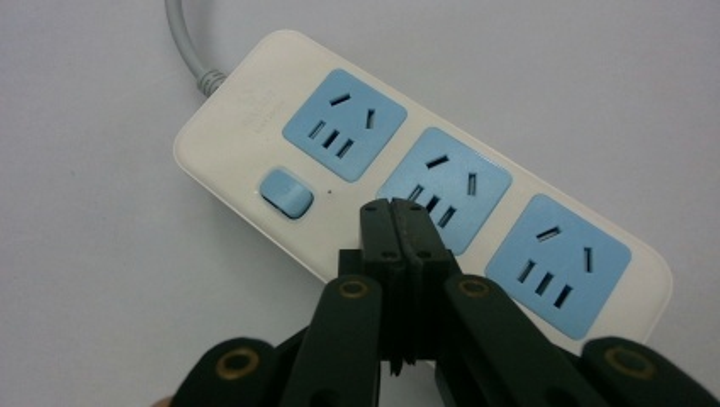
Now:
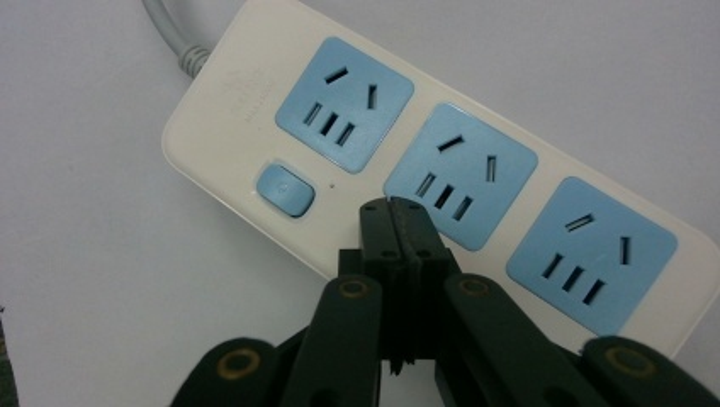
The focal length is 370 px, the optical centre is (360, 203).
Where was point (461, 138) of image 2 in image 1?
[446, 157]
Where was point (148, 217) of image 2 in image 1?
[143, 224]
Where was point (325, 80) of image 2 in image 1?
[330, 103]
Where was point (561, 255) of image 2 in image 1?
[533, 262]
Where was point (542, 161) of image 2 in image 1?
[515, 180]
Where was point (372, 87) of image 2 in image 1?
[371, 111]
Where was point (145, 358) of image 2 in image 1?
[117, 367]
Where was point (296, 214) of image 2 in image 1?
[294, 216]
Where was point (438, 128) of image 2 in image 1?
[427, 148]
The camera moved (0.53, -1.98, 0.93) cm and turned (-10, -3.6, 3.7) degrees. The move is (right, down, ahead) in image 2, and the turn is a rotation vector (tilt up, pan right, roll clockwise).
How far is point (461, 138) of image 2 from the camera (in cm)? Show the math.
Same point in image 1: (446, 157)
Lens distortion: small
Corrected for the turn = (446, 157) rotated by (10, 3.6, -3.7) degrees = (469, 81)
Disparity in y = 81 - 138 = -57 px
Pixels from centre = 81 - 203 = -122 px
Depth = (focal length * move down - pixels from centre * move ahead) / disparity = (370 * (-1.98) - (-122) * 0.93) / (-57) = (-732.6 - (-113.46)) / (-57) = -619.14 / (-57) = 10.9 cm
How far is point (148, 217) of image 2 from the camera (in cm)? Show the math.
Same point in image 1: (143, 224)
Lens distortion: small
Corrected for the turn = (143, 224) rotated by (10, 3.6, -3.7) degrees = (172, 172)
Disparity in y = 172 - 217 = -45 px
Pixels from centre = 172 - 203 = -31 px
Depth = (focal length * move down - pixels from centre * move ahead) / disparity = (370 * (-1.98) - (-31) * 0.93) / (-45) = (-732.6 - (-28.83)) / (-45) = -703.77 / (-45) = 15.6 cm
